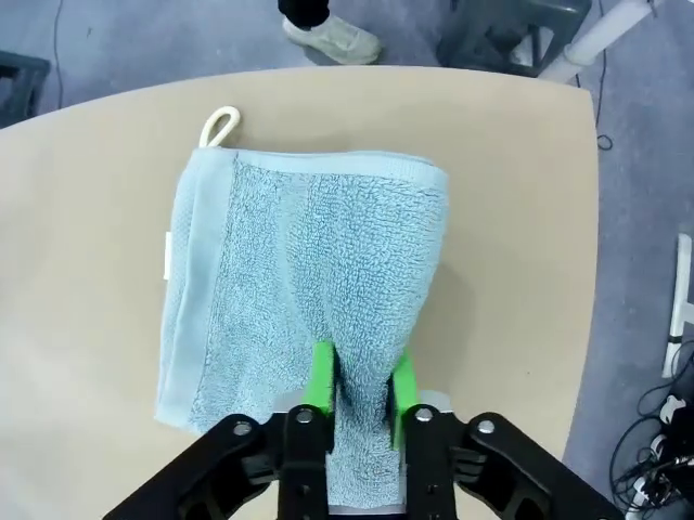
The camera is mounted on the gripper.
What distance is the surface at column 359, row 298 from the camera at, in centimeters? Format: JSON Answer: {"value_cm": 13.4}
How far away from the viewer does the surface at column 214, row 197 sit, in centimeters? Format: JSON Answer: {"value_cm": 19.7}
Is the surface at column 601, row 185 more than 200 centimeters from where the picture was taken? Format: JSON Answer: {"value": false}
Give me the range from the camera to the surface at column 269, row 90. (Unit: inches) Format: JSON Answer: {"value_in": 8.8}
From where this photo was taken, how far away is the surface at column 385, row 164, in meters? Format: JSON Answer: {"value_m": 0.130}
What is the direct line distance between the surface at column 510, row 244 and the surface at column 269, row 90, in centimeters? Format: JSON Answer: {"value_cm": 17.2}
